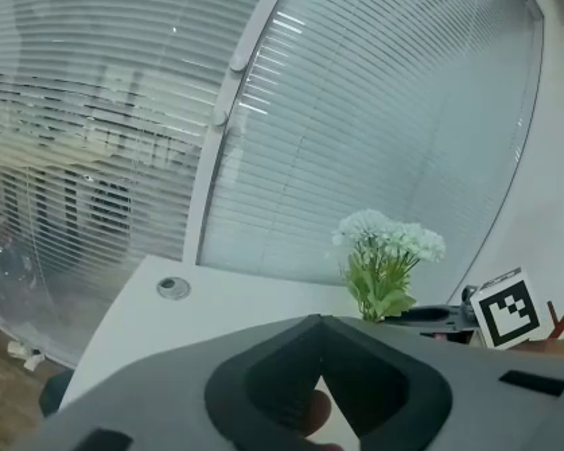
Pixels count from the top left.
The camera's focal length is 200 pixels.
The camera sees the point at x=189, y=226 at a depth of 44.7 cm.
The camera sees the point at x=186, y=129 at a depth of 37.8 cm.
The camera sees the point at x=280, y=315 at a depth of 42.1 cm.
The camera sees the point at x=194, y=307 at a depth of 37.7 cm.
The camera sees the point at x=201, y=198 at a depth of 42.5 cm.
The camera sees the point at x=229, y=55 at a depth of 32.7 cm.
